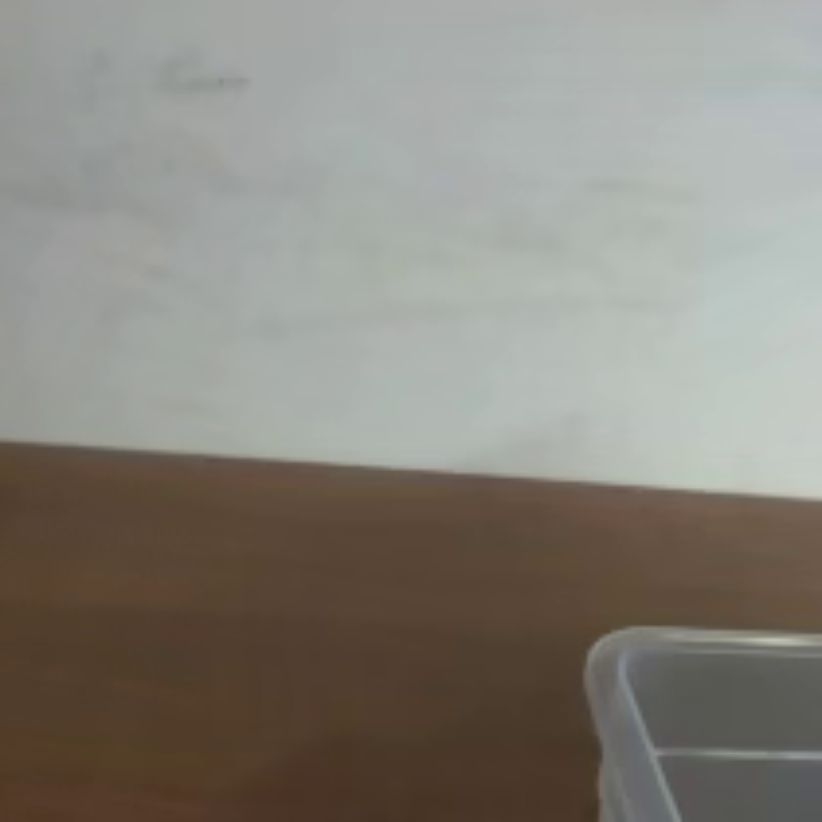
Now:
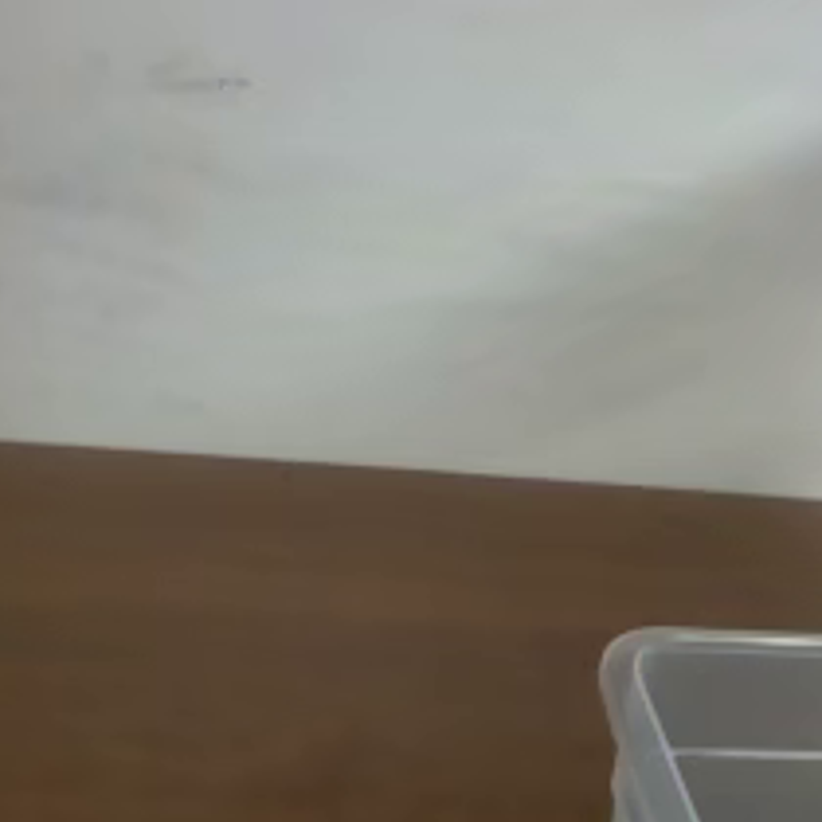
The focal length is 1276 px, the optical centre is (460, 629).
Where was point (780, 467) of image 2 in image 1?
[777, 467]
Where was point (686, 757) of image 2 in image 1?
[671, 758]
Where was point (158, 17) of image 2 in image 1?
[156, 19]
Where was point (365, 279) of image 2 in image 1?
[363, 280]
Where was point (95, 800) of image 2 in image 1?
[92, 800]
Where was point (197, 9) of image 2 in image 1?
[195, 11]
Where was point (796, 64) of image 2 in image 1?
[792, 65]
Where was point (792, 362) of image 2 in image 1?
[789, 361]
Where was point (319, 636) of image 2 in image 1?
[315, 636]
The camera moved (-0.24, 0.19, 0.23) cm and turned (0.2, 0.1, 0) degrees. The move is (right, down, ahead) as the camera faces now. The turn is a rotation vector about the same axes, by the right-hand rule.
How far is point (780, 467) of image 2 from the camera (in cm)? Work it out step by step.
In image 1: (777, 467)
Lens distortion: small
Without the rotation = (777, 467) rotated by (-0.2, -0.1, 0) degrees = (774, 472)
Disparity in x = 774 - 780 = -6 px, too small to triangulate
Depth ≈ 65.2 cm
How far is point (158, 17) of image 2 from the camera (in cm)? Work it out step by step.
In image 1: (156, 19)
Lens distortion: small
Without the rotation = (156, 19) rotated by (-0.2, -0.1, 0) degrees = (154, 24)
Disparity in y = 24 - 17 = 7 px, too small to triangulate
Depth ≈ 52.7 cm
